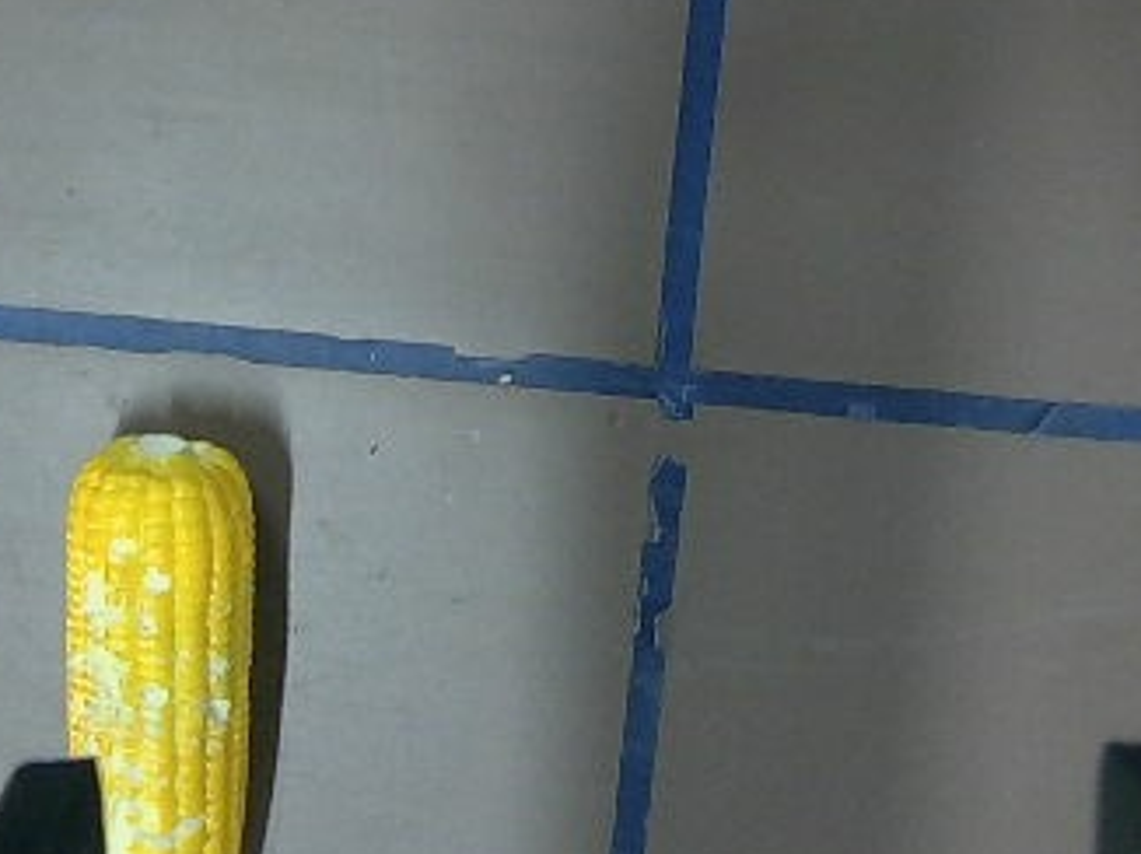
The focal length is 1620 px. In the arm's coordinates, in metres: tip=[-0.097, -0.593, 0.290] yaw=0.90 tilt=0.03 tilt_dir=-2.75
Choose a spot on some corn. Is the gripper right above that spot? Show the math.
Corn: pixel (159, 614)
Going straight down, the gripper lands at: (545, 311)
Offset right in the image ≈ -0.102 m
Offset up in the image ≈ -0.071 m
Image right, in the arm's axes = (cos(yaw), sin(yaw)) = (cos(0.90), sin(0.90)) = (0.622, 0.783)
Image up, in the arm's axes = (-sin(yaw), cos(yaw)) = (-0.783, 0.622)
Move = offset right × image right + offset up × image up = -0.102 × (0.622, 0.783) + (-0.071) × (-0.783, 0.622) = (-0.008, -0.124) m
New position = tip + move = (-0.097, -0.593) + (-0.008, -0.124) = (-0.105, -0.717) m
Distance to move = √((-0.008)² + (-0.124)²) = 0.124 m
Lined up (within 0.02 m)? 0.124 ≥ 0.02, so no
